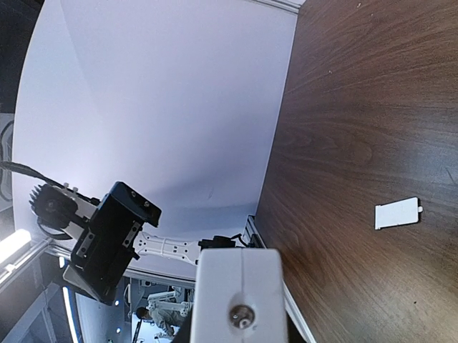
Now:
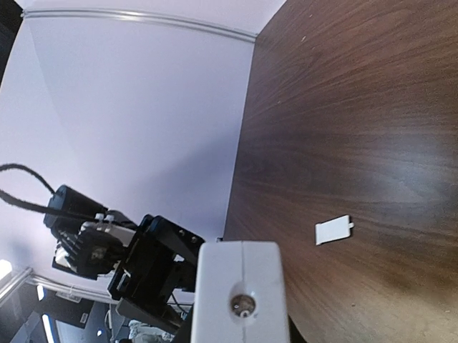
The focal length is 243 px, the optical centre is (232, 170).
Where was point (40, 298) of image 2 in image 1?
[61, 268]
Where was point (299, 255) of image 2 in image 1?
[351, 240]
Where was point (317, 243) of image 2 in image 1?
[376, 227]
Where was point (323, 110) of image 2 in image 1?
[387, 79]
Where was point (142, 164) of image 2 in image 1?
[175, 133]
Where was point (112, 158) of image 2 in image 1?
[143, 125]
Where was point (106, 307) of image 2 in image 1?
[126, 281]
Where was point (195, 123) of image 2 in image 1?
[232, 93]
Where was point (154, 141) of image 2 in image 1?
[189, 110]
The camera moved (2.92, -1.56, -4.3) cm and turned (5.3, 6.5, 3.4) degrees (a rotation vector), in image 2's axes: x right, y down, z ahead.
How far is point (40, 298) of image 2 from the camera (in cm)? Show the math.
Match in image 1: (61, 268)
Lens distortion: too large to triangulate
Depth by eye ≈ 69.4 cm
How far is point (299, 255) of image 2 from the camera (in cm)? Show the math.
Match in image 1: (351, 240)
Lens distortion: too large to triangulate
Depth by eye ≈ 32.5 cm
